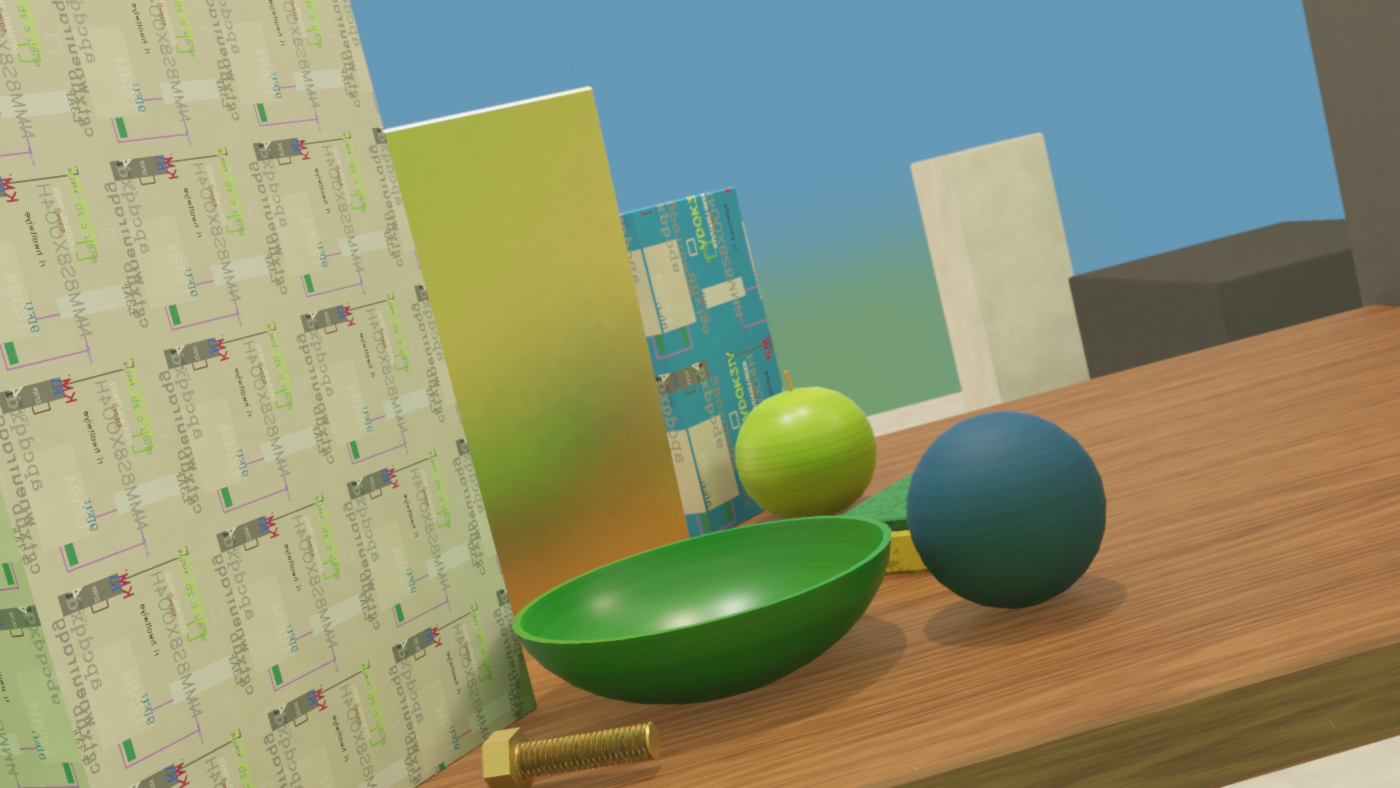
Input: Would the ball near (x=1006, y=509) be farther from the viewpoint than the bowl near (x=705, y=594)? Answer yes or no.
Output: No
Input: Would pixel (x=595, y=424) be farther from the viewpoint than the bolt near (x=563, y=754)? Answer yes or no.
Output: Yes
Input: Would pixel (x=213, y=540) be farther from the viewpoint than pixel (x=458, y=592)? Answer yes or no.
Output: No
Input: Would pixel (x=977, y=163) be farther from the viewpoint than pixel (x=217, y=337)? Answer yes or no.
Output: Yes
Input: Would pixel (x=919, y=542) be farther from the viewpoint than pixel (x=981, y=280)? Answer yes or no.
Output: No
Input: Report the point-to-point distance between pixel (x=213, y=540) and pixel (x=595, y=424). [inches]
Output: ~10 inches
